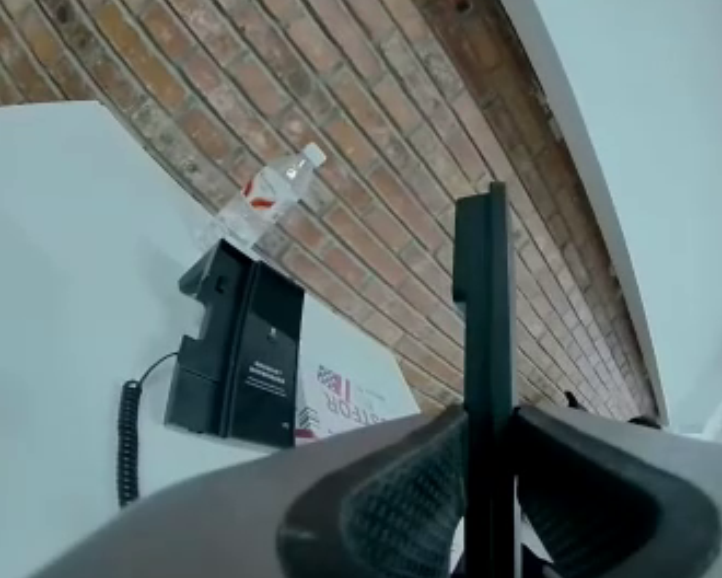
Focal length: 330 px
**Question:** Compare the handset at 482,325 with point 696,160: which one is closer to the camera?
**Answer:** handset at 482,325

**Question:** Tell me how far into the scene point 397,75 sits, measured from the camera. Use m. Roughly is fine.
**Answer:** 0.56

**Question:** Identify the one closer to the camera: point 602,191 or point 305,16.
**Answer:** point 305,16

**Question:** I want to know how far point 679,106 is from the camera. Use m. Roughly is fine.
**Answer:** 0.51

**Question:** Check whether the distance from the camera to point 222,103 is below 1 m. (yes/no)
**Answer:** Yes

**Question:** Range to point 574,336 in m? Roughly is fine.
**Answer:** 1.05

